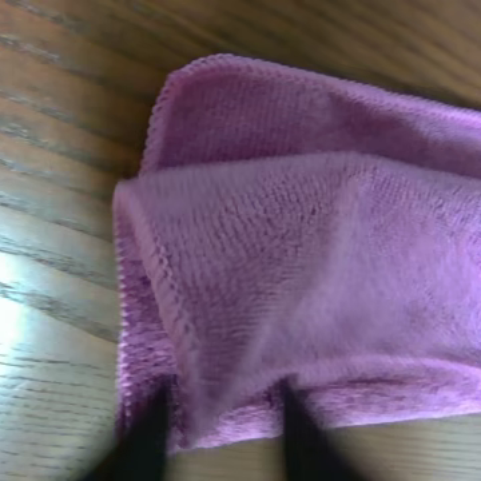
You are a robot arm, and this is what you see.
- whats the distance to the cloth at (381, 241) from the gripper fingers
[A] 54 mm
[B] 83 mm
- [B]
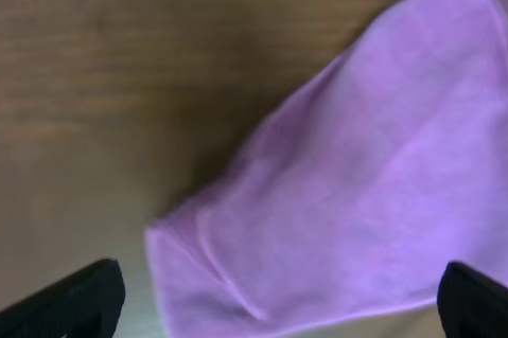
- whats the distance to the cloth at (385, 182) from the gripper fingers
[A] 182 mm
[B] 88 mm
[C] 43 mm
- [A]
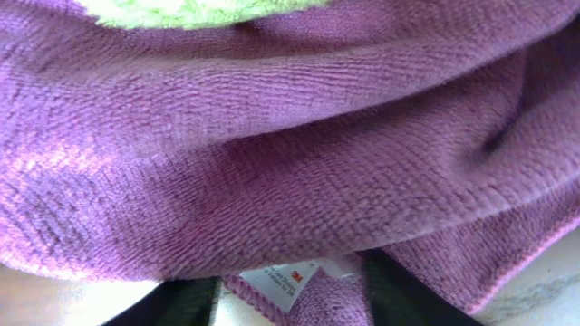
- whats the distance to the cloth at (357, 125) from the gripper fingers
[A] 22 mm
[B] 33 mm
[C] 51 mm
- [C]
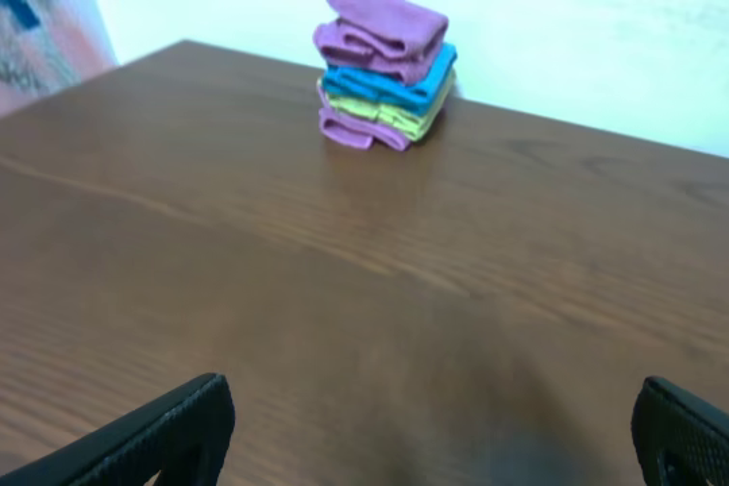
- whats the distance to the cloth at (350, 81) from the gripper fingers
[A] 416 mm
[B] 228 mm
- [A]
